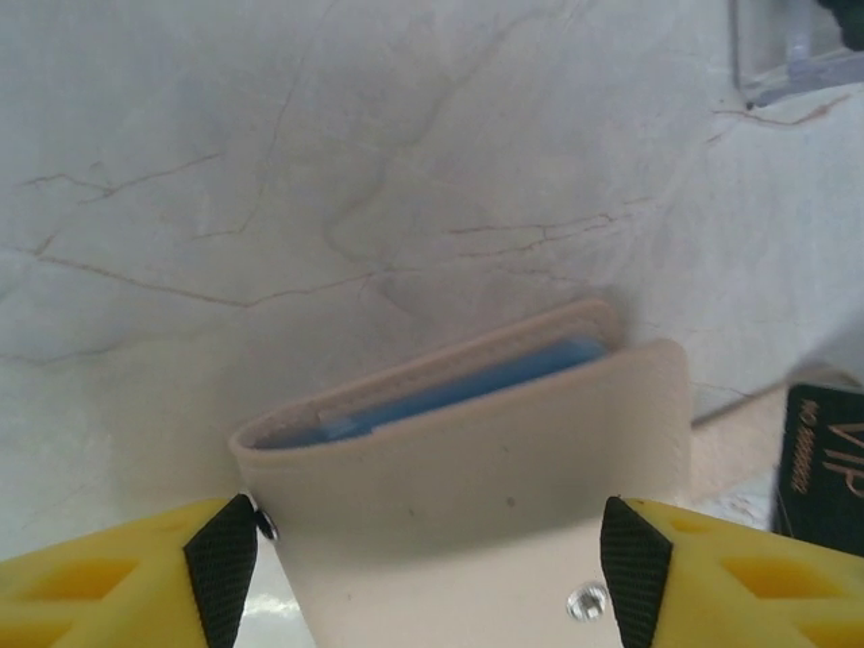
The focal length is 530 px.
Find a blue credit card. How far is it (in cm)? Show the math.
Position in the image: (459, 389)
Edge pixels: (272, 449), (601, 342)
Apparent size = √((601 − 272)² + (449 − 342)²) = 346 px
Physical size ≈ 6.6 cm
Depth = focal length × physical size / apparent size = 530 × 6.6 / 346 = 10.1 cm
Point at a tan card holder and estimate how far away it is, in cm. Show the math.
Position in the image: (473, 473)
Edge pixels: (291, 585), (688, 441)
Apparent size = √((688 − 291)² + (585 − 441)²) = 422 px
Physical size ≈ 8.4 cm
Depth = focal length × physical size / apparent size = 530 × 8.4 / 422 = 10.5 cm
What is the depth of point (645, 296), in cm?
10.5
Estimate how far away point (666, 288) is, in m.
0.105
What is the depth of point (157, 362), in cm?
8.7
